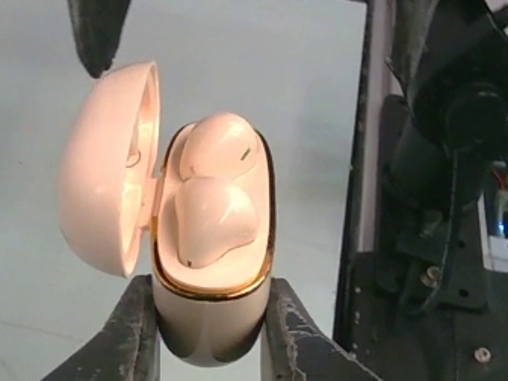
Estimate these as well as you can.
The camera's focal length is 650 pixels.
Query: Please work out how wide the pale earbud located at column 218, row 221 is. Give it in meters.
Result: 0.014 meters
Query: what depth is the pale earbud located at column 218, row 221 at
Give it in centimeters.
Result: 11.0 centimeters
